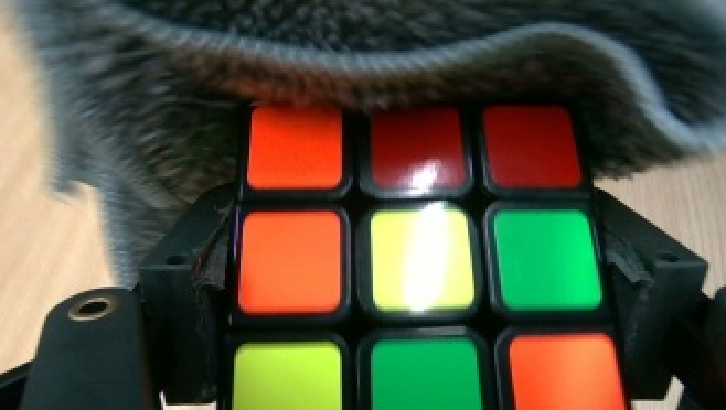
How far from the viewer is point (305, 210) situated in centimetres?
8.5

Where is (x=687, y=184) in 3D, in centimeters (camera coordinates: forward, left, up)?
(18.3, -12.6, 0.8)

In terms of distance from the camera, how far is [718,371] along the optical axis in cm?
6.4

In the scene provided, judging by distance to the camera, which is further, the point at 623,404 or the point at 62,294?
the point at 62,294

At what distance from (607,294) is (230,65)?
8.0 centimetres

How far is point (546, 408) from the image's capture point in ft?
0.232

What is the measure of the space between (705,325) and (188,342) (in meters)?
0.080

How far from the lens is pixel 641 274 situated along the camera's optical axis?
73 millimetres

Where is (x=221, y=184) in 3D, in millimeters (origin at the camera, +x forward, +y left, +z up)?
(106, 31, 5)

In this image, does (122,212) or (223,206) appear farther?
(122,212)

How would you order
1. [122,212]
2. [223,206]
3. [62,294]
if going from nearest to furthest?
[223,206] < [122,212] < [62,294]

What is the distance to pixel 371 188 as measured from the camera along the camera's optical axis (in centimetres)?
8.6

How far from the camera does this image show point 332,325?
0.077 meters

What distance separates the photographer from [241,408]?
7.3 centimetres

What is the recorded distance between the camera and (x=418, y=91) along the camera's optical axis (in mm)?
89

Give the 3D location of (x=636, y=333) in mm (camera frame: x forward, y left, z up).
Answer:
(75, -44, -21)

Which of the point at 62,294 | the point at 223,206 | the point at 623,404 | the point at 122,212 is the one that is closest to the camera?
the point at 623,404

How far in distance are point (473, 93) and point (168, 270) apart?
0.061 meters

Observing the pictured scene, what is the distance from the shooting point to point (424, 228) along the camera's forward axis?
8.3 centimetres

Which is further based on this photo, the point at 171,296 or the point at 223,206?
the point at 223,206

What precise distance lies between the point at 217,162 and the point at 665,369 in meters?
0.094

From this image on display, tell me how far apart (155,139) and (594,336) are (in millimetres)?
97
